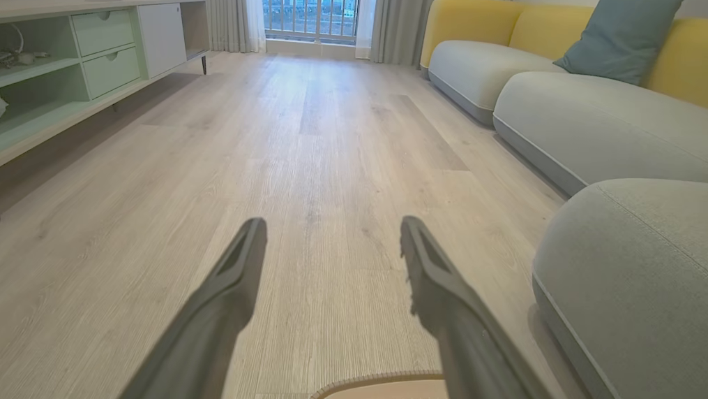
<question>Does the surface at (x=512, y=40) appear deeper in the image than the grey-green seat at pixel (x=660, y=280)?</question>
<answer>yes</answer>
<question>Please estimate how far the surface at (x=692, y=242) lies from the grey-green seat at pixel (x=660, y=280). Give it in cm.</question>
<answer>Looks like 6.6 centimeters.</answer>
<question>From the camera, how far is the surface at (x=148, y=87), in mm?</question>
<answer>Depth: 2007 millimeters.</answer>
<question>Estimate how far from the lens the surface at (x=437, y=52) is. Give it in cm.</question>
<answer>About 264.5 centimeters.</answer>
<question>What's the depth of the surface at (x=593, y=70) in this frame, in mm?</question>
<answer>Close to 1623 millimeters.</answer>
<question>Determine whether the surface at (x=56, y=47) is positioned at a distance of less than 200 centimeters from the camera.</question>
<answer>yes</answer>
